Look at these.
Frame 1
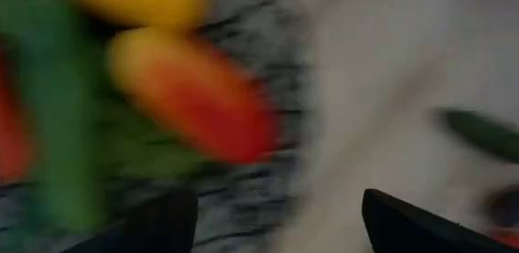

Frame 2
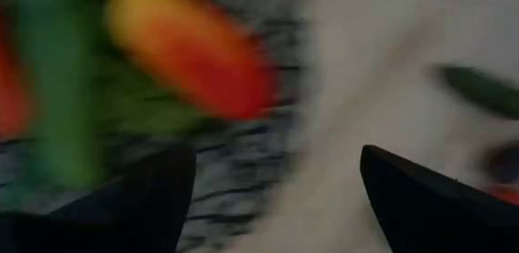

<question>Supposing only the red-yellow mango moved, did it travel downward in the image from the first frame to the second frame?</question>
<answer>No</answer>
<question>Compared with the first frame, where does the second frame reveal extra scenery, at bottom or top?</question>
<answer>Bottom</answer>
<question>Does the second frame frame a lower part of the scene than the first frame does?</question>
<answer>Yes</answer>
